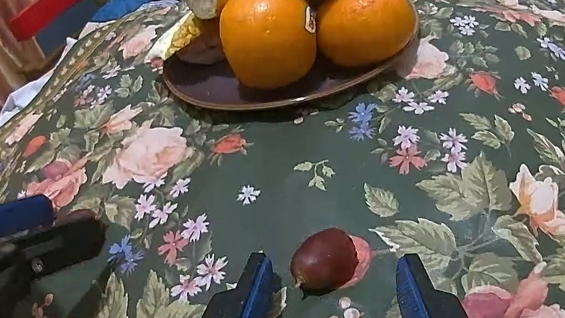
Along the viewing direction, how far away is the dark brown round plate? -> 225 millimeters
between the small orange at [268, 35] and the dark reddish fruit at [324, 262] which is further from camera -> the small orange
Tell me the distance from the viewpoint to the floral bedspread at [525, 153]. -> 154 millimeters
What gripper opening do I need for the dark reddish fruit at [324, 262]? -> 26 millimeters
